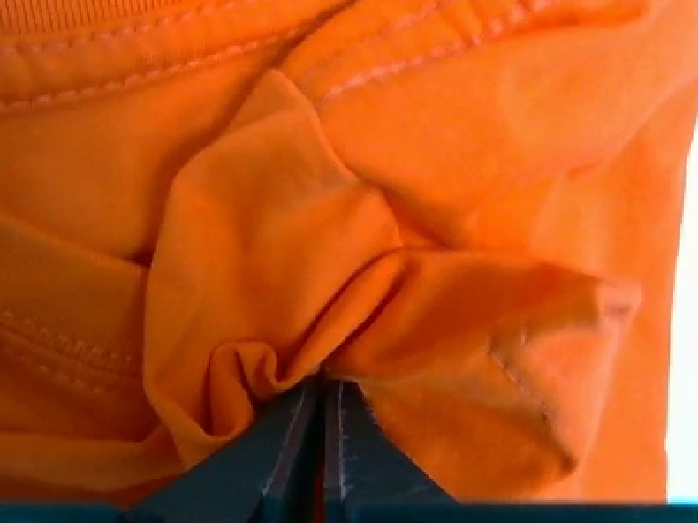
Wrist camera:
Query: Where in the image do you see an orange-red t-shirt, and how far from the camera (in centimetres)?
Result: (324, 98), 13 centimetres
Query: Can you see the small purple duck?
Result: No
